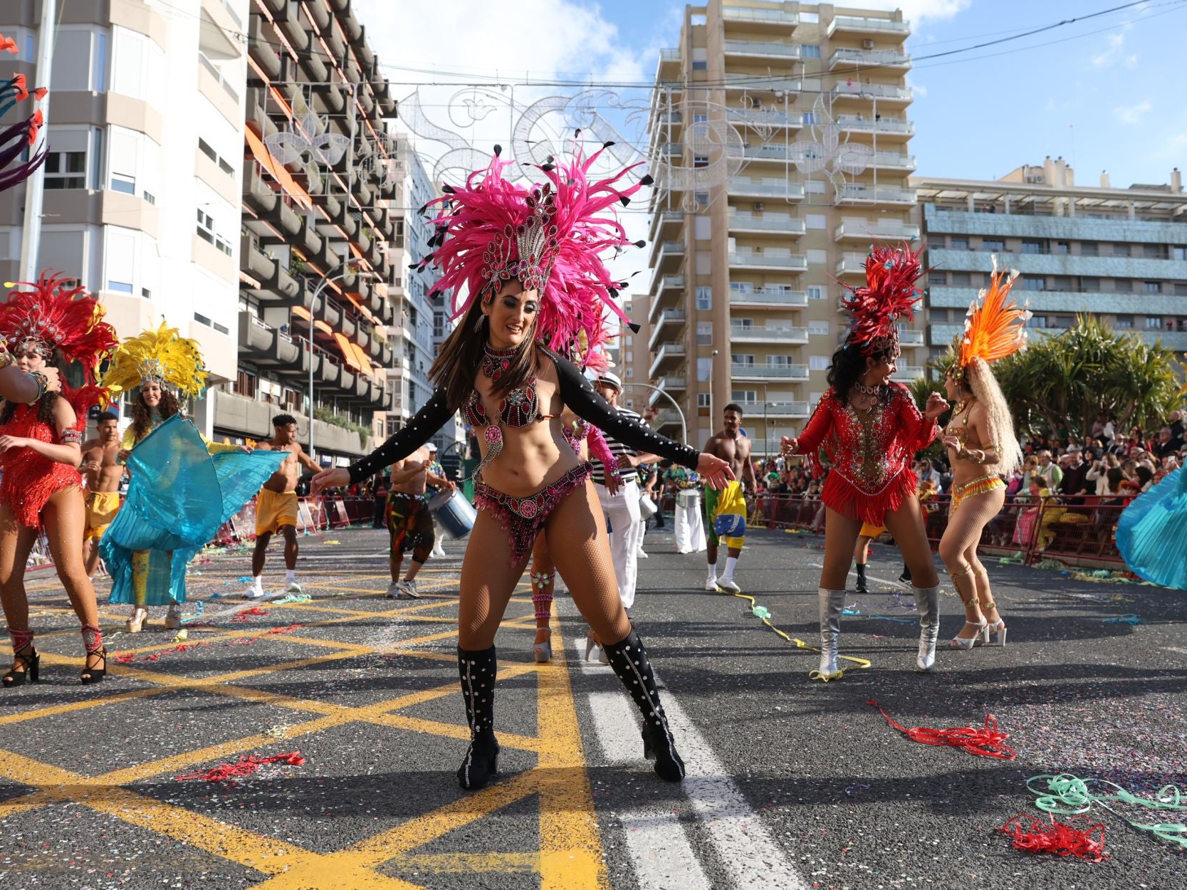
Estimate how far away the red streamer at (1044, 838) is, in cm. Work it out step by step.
Endpoints: (996, 831), (1104, 844)
True size ≈ 32.4 cm
Apparent size = sqrt((1104 - 996)^2 + (844 - 831)^2) = 109 px
Focal length ≈ 910 px
Distance from the camera = focal length * true size / apparent size = 910 * 32.4 / 109 = 270.5 cm
